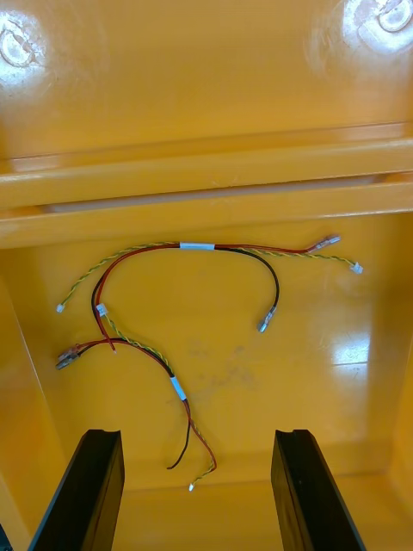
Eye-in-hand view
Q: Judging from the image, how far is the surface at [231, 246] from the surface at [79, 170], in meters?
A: 0.112 m
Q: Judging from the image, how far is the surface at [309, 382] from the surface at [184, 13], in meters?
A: 0.268 m
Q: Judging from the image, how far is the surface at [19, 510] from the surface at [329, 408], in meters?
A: 0.250 m
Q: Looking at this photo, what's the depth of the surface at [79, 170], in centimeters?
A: 14.9 cm
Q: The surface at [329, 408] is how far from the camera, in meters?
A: 0.290 m
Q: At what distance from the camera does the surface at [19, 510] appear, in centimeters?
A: 23.6 cm
